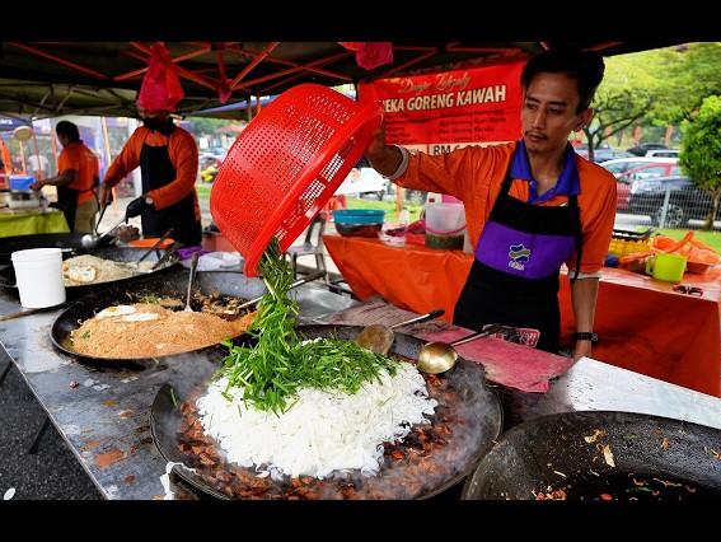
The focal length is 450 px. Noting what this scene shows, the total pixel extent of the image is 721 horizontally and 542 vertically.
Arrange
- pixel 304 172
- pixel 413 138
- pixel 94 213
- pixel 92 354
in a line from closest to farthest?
pixel 304 172 < pixel 92 354 < pixel 413 138 < pixel 94 213

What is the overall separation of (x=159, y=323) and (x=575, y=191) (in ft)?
7.24

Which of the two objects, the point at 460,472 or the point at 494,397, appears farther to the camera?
the point at 494,397

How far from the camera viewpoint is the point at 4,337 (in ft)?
6.60

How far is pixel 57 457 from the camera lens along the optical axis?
313 cm

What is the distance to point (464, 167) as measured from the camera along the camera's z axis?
2550 mm

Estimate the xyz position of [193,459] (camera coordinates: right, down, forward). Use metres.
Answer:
(-0.46, 0.52, 1.21)

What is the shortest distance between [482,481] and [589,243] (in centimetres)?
188

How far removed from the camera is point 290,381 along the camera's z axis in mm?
1448

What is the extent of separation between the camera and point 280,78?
6839 millimetres

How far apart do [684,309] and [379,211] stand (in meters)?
3.28

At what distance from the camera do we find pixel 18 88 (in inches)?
330

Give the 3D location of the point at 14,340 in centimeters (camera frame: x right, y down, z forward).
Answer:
(-159, 32, 199)

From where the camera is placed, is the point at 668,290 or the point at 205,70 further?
the point at 205,70

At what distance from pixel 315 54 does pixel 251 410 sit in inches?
211

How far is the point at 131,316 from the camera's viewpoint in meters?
2.17

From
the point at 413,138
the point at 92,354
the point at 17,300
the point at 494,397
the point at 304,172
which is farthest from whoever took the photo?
the point at 413,138

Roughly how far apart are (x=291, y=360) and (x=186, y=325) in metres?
0.81

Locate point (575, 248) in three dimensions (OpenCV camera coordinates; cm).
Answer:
(116, -12, 247)

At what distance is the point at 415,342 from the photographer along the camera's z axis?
6.25 ft

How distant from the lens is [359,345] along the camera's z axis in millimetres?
1821

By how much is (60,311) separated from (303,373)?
1724 mm

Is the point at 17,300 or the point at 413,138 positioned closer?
the point at 17,300
